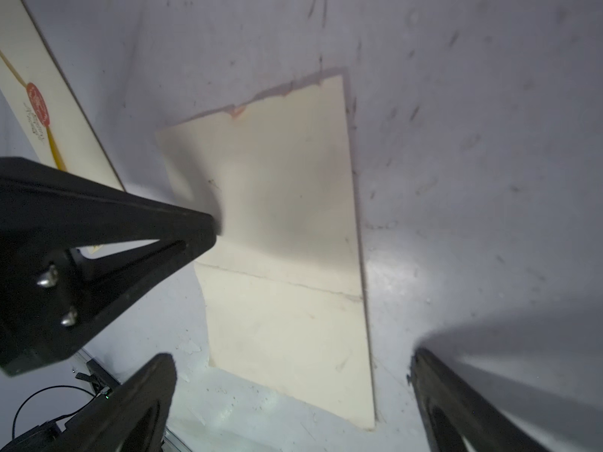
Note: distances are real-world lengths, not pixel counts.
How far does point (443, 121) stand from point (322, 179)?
0.040 meters

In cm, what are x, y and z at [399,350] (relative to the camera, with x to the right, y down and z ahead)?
(3.8, 4.6, 10.3)

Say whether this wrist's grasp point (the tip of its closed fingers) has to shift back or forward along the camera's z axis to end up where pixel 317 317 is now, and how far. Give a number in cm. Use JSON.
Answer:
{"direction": "forward", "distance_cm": 2.3}

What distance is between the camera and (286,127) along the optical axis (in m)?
0.093

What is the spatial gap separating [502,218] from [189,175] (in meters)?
0.129

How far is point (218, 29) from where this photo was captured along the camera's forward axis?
0.092 meters

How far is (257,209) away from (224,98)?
0.045 meters

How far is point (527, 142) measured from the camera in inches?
2.50

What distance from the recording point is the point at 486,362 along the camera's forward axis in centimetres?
8.8

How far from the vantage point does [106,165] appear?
16.8 cm

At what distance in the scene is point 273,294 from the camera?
0.423ft

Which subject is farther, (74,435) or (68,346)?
(68,346)

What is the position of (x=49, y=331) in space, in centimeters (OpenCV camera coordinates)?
(-9.3, 3.6, 8.9)

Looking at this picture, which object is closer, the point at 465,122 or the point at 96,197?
the point at 465,122

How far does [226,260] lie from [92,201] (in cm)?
6.6

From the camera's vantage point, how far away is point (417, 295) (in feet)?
0.300

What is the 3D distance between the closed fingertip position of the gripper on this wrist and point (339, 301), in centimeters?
3.0

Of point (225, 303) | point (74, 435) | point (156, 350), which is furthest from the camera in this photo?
point (156, 350)

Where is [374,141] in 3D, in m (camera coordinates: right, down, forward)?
(0.023, -0.025, 0.080)

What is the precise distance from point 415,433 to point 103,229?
0.149 m

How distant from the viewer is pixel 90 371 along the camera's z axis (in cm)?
43.0

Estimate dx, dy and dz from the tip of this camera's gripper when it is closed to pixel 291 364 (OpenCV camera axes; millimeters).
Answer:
(-2, 22, 45)

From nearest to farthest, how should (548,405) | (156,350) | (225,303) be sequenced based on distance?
(548,405)
(225,303)
(156,350)

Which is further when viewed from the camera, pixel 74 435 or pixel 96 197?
pixel 96 197

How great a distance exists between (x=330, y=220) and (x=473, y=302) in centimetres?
5.2

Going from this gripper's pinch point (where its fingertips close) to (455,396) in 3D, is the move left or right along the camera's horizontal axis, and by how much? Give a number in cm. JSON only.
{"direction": "right", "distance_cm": 4.7}

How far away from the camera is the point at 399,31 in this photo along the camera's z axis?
0.221 feet
